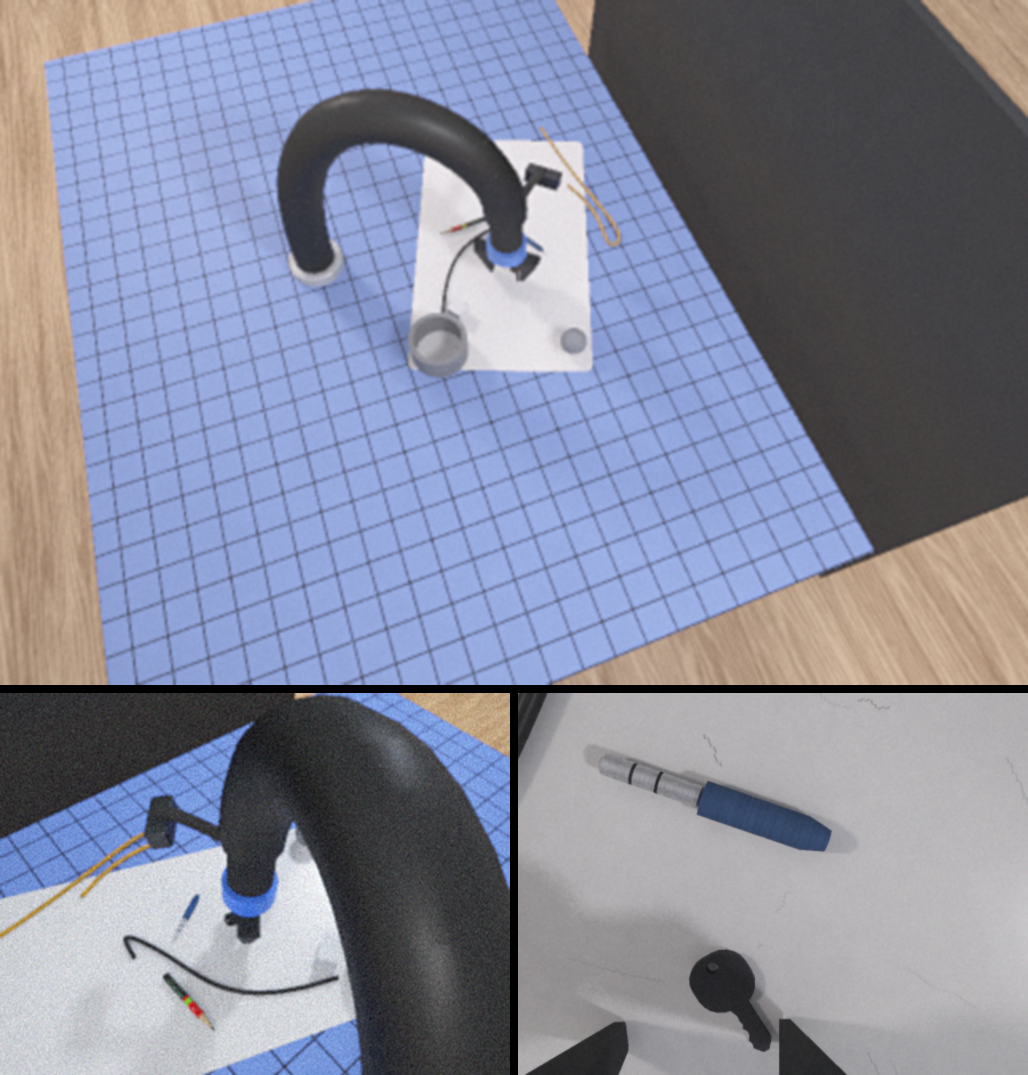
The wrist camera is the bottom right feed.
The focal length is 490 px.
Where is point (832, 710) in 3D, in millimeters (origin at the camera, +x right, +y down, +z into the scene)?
(17, -50, 140)

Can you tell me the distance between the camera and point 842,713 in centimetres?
14.0

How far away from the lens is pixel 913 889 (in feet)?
0.503

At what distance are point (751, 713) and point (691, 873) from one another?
51 mm

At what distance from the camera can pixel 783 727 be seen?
5.54 inches

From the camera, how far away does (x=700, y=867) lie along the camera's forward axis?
0.151 meters

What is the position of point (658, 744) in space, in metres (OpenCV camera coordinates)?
(-0.033, -0.041, 0.142)

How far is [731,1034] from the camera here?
6.51 inches

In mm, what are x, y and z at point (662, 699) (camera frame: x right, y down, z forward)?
(-31, -53, 139)

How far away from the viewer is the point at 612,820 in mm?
147

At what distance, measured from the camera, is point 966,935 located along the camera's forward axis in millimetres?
157

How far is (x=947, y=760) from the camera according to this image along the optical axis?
0.471ft

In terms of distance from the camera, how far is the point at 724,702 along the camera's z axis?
139mm
